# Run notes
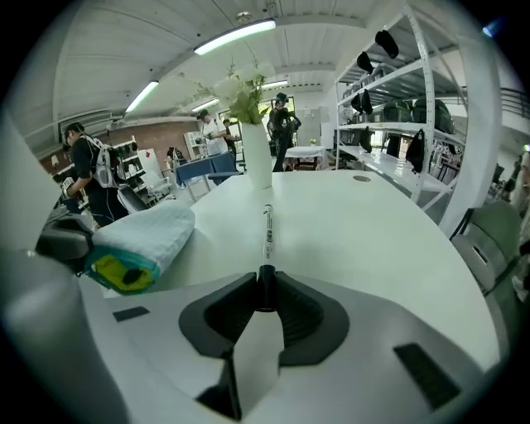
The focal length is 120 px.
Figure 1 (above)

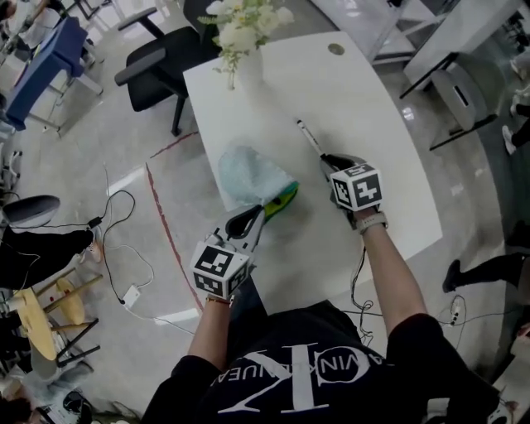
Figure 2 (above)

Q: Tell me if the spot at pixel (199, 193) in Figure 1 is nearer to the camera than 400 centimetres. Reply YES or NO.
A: YES
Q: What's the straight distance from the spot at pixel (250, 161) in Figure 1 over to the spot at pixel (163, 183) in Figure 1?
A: 360.0 centimetres
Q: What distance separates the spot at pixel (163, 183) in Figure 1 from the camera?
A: 270.8 centimetres
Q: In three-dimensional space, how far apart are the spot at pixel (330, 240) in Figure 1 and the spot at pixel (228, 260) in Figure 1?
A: 15.1 centimetres
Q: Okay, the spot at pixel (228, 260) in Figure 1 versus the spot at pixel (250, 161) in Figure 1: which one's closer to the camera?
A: the spot at pixel (228, 260) in Figure 1
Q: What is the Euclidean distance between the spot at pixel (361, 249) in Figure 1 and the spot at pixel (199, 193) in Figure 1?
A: 320.3 centimetres
